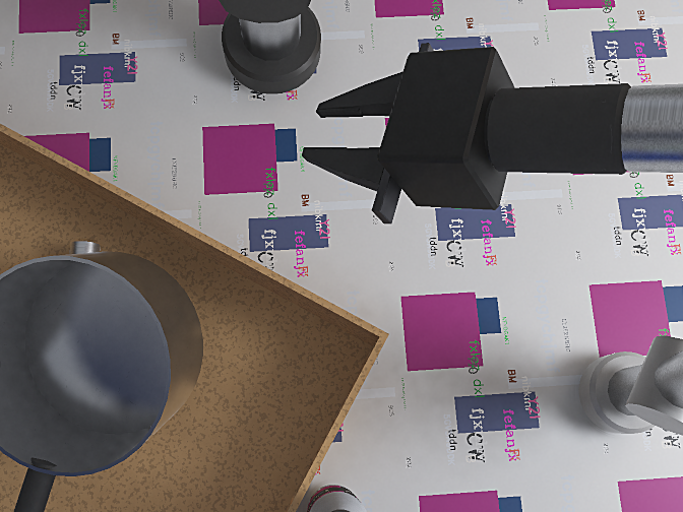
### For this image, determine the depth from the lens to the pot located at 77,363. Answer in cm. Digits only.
67.5

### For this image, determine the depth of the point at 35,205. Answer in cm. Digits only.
73.8

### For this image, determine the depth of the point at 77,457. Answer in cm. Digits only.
61.7

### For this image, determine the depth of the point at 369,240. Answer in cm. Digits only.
74.9

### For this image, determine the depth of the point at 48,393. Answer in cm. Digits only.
68.0

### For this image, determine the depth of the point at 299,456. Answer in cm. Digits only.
69.6

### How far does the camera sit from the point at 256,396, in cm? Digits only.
70.7

